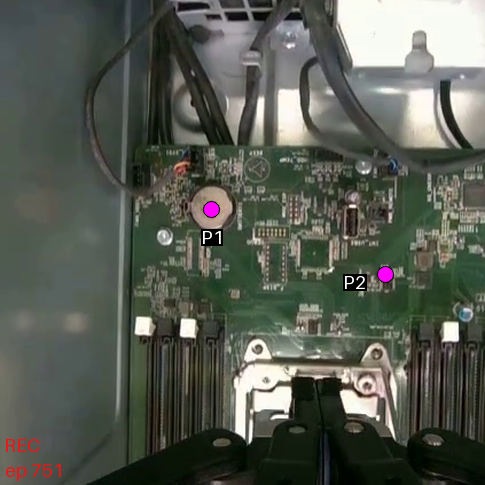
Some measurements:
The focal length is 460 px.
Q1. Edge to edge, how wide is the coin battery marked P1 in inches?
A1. Roughly 0.8 inches.

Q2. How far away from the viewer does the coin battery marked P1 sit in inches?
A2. Roughly 8.3 inches.

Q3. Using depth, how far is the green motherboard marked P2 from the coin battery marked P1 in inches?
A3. Roughly 3.4 inches.

